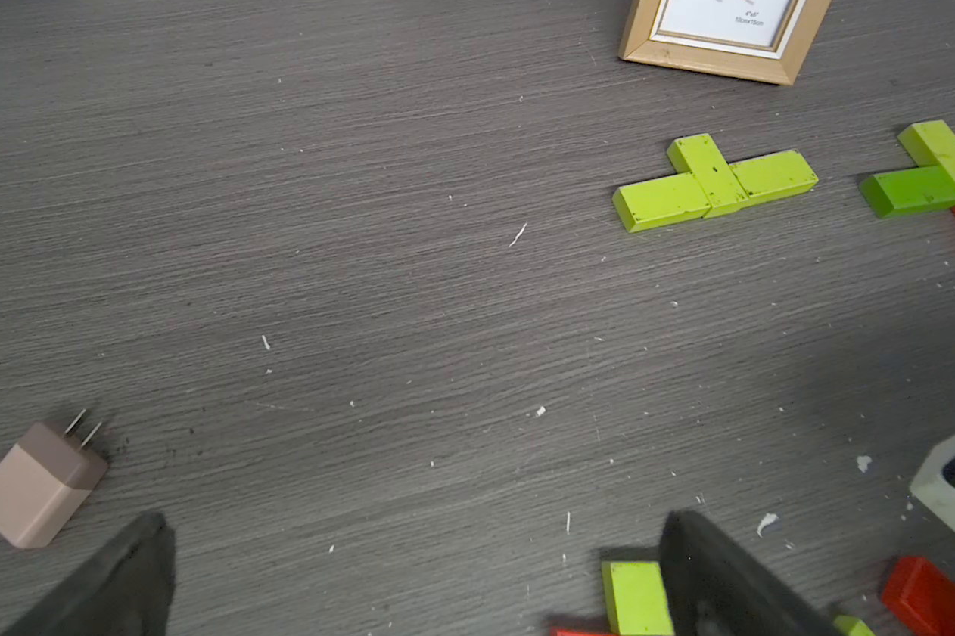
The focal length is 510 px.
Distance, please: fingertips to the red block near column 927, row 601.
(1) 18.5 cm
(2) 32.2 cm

2

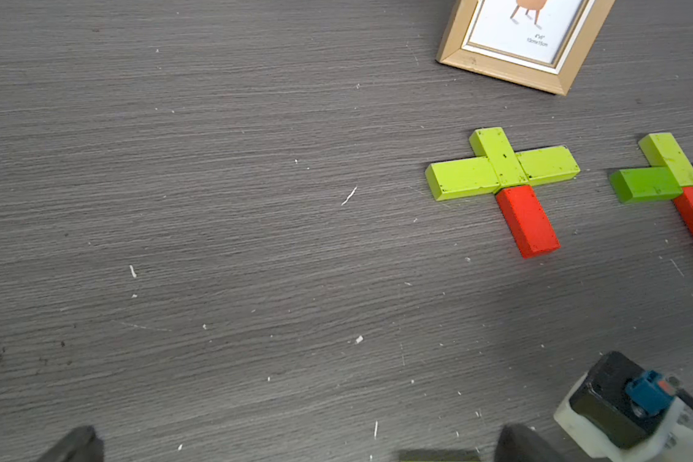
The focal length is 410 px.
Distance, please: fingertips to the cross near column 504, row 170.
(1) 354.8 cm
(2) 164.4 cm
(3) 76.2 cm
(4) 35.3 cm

4

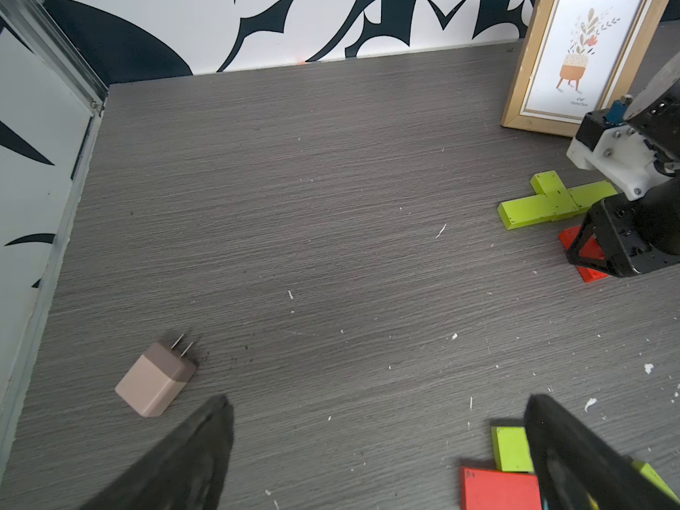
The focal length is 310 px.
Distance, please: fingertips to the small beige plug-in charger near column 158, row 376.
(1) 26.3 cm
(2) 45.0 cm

1

